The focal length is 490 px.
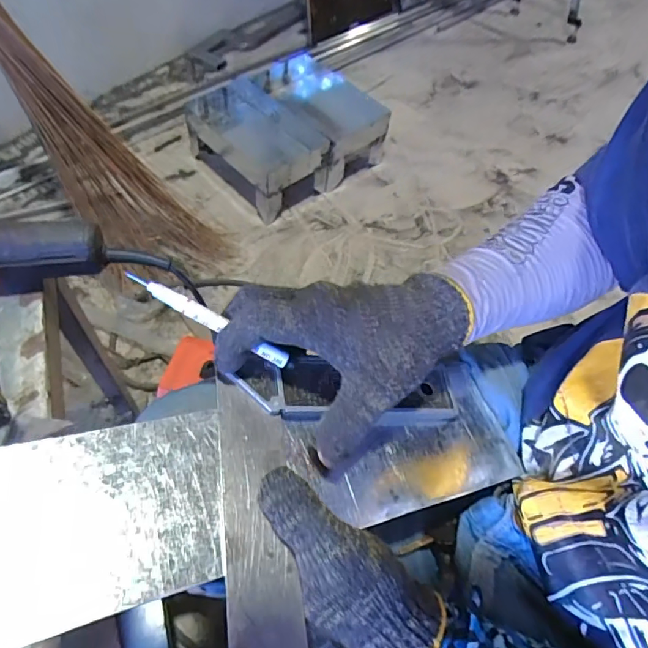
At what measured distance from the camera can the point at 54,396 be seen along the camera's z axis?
16.85 inches

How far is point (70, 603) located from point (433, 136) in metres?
1.617

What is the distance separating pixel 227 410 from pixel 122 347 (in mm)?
825

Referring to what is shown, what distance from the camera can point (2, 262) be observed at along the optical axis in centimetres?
44.8

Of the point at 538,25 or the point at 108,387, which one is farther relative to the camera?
the point at 538,25

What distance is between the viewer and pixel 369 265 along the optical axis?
1.243 metres

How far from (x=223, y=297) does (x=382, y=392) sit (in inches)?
36.17

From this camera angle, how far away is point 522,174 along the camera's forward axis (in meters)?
1.498

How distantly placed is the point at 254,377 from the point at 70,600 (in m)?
0.164

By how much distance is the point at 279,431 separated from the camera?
0.325 metres

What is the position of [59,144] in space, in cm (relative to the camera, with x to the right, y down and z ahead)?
(-55.6, -37.6, 98.9)

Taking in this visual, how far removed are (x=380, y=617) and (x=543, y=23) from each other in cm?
233.3

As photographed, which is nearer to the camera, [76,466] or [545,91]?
[76,466]

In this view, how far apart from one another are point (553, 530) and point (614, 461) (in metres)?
0.067

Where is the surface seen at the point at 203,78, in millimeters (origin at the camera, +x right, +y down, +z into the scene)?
(-420, -843, 1666)

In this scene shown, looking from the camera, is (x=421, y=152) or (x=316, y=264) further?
(x=421, y=152)

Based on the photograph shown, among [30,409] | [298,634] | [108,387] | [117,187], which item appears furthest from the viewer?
[117,187]

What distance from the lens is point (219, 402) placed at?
31.9 cm

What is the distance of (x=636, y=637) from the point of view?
29.9 cm

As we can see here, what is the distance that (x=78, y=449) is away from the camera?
10.64 inches

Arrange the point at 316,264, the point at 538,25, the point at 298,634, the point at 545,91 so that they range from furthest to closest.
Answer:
the point at 538,25, the point at 545,91, the point at 316,264, the point at 298,634

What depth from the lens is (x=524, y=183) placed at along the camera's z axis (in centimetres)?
146.8

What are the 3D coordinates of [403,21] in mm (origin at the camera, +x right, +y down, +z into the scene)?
(306, -1193, 1969)
